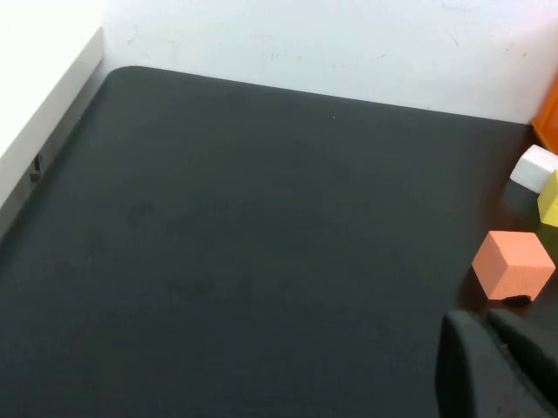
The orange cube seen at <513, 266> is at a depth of 366 millimeters.
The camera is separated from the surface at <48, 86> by 478 millimeters.
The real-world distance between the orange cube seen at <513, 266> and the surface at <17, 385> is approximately 320 millimeters.
